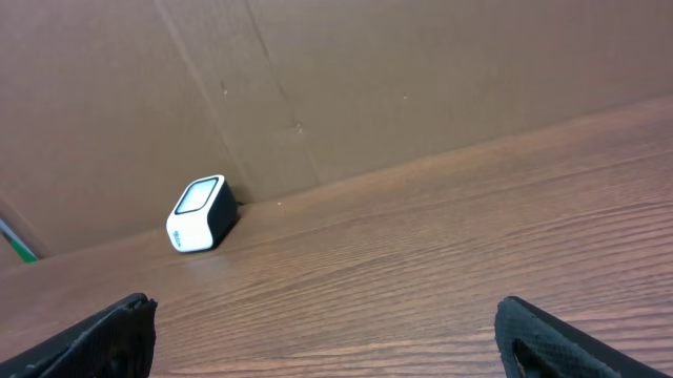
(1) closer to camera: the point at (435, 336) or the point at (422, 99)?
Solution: The point at (435, 336).
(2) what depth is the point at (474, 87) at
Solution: 548 mm.
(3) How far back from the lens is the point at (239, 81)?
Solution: 595 mm.
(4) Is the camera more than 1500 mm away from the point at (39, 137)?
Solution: No.
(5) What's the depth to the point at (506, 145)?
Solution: 546 mm.
